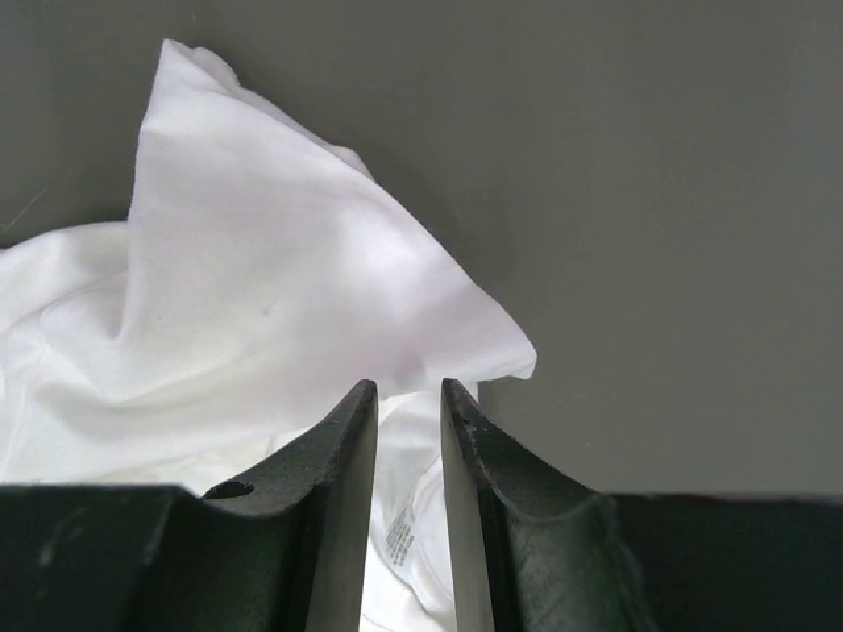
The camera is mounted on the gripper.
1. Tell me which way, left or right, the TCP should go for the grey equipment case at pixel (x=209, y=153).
No grey equipment case in view, so I can't say.
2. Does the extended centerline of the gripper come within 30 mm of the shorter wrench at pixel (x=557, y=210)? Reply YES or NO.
I can't tell, because I don't see any shorter wrench.
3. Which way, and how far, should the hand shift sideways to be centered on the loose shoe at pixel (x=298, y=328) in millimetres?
I can't see the loose shoe here.
